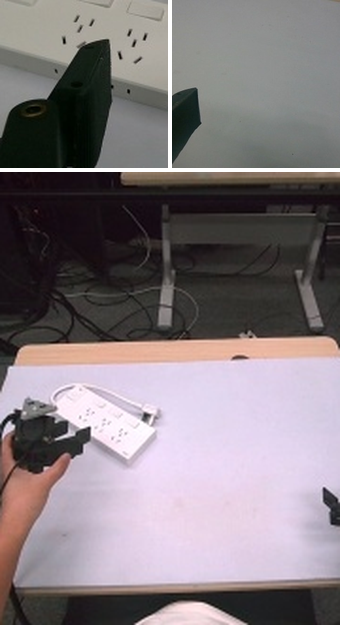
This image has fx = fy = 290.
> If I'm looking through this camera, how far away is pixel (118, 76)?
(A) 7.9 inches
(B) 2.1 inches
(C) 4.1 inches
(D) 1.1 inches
A
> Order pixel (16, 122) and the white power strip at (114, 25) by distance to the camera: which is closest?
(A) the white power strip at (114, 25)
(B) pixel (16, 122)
B
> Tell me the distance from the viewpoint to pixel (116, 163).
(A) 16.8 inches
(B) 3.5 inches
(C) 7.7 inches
C
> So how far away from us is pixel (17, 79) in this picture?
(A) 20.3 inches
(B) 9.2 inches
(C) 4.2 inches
B
